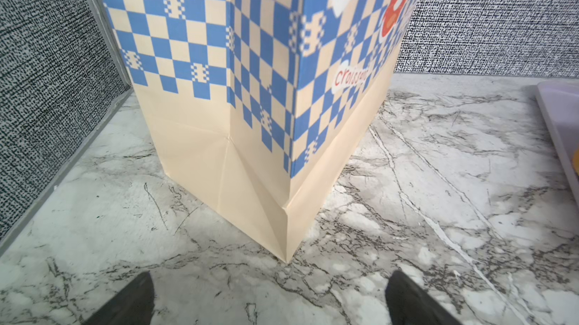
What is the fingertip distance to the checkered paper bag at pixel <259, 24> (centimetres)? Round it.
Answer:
10 centimeters
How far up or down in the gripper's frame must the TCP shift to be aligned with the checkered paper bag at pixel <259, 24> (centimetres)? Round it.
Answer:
9 centimeters up
